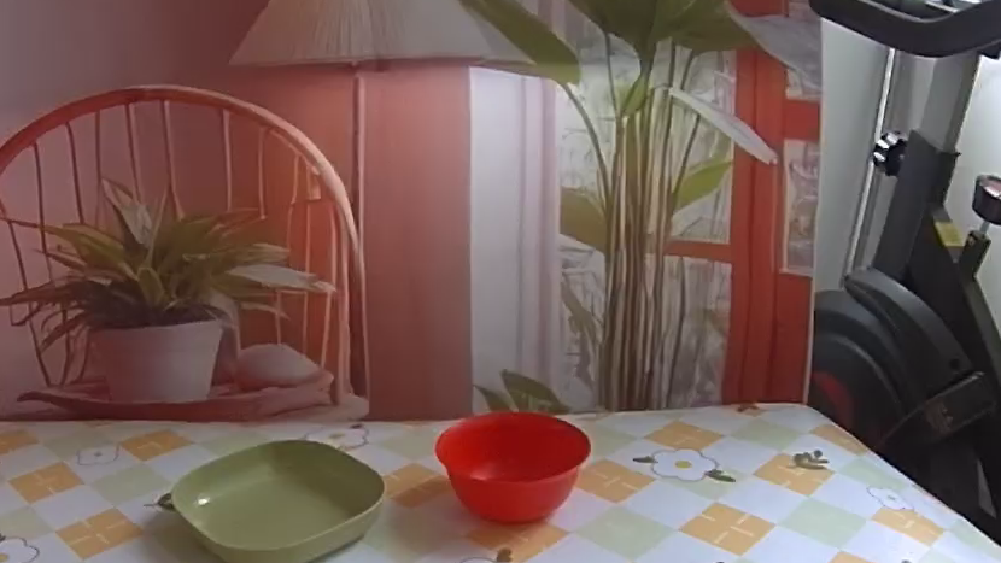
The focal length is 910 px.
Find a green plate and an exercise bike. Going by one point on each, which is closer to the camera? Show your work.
Green plate: at (290, 502), depth ≈ 70.2 cm
Exercise bike: at (913, 370), depth ≈ 91.0 cm
Comparison: 70.2 < 91.0
Closer: green plate
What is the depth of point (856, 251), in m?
1.204
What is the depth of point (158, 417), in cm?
94.8
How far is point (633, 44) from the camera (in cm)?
83.5
